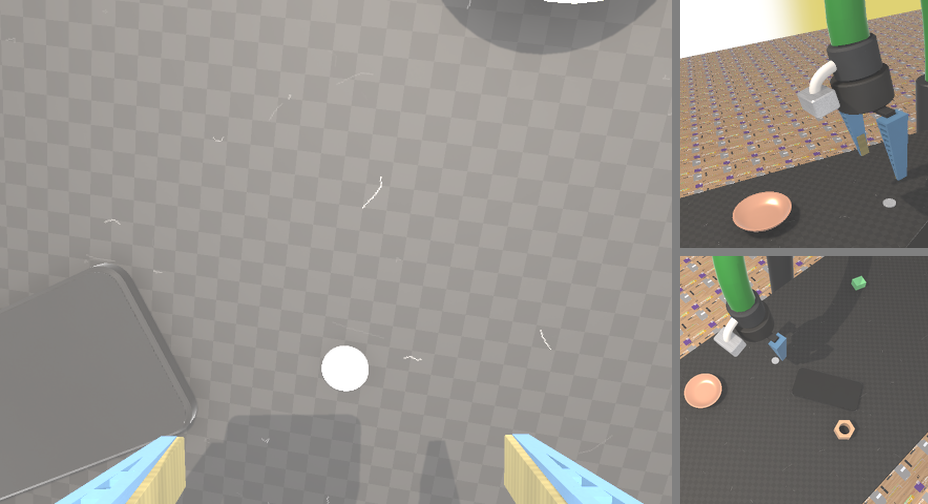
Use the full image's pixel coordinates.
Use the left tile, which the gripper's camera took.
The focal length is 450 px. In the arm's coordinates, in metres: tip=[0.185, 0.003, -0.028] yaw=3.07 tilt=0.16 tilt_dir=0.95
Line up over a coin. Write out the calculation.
Coin: at (344, 367)
Where the gripper would land: (356, 354)
Error right in the picture ≈ -0.006 m
Error up in the picture ≈ -0.005 m
Picture right, in the arm's axes = (cos(yaw), sin(yaw)) = (cos(3.07), sin(3.07)) = (-0.997, 0.072)
Picture up, in the arm's axes = (-sin(yaw), cos(yaw)) = (-0.072, -0.997)
Move = error right × picture right + error up × picture up = -0.006 × (-0.997, 0.072) + (-0.005) × (-0.072, -0.997) = (0.006, 0.005) m
Target = tip + move = (0.185, 0.003) + (0.006, 0.005) = (0.191, 0.008) m
Length of the move = √(0.006² + 0.005²) = 0.008 m
Lined up before the move (within 0.02 m)? 0.008 < 0.02, so yes
